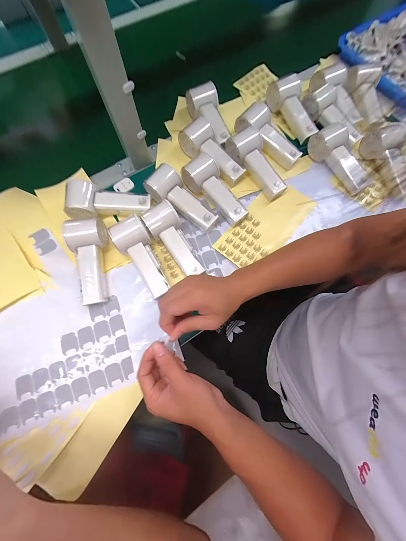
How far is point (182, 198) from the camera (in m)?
0.378
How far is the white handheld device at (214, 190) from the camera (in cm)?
41.2
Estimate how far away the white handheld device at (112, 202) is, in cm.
39.2
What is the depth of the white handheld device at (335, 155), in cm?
44.5
